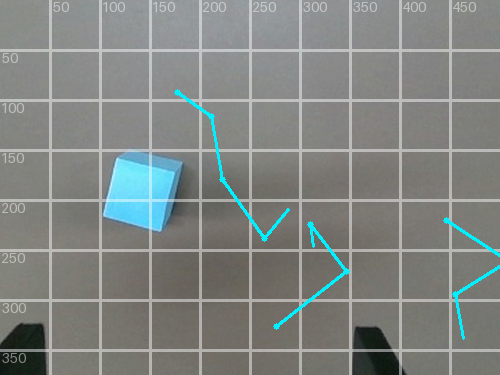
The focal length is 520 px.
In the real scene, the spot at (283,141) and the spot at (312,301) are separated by eighteen centimetres, point to point.
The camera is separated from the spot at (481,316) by sixty-one centimetres.
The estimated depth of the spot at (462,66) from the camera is fifty-four centimetres.
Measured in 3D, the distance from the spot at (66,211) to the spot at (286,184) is twenty-four centimetres.
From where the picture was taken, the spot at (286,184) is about fifty-seven centimetres away.
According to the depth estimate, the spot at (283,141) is fifty-five centimetres from the camera.
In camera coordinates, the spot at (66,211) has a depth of fifty-seven centimetres.
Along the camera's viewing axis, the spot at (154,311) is sixty centimetres out.
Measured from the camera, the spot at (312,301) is sixty centimetres away.
